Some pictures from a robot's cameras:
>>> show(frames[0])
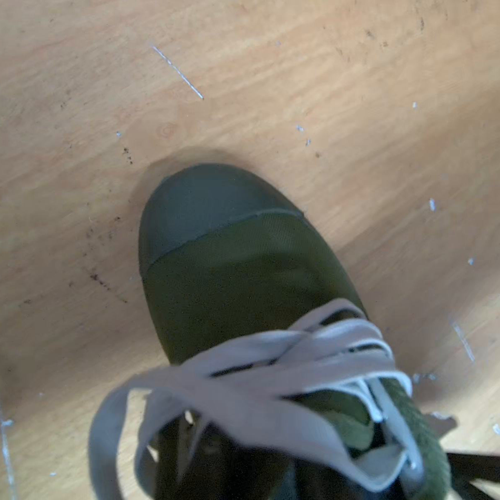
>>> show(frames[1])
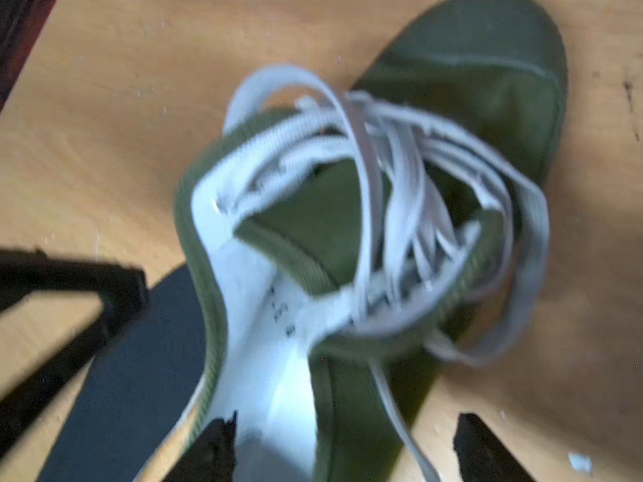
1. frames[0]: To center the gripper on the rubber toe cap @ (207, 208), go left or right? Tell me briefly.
Should be left.
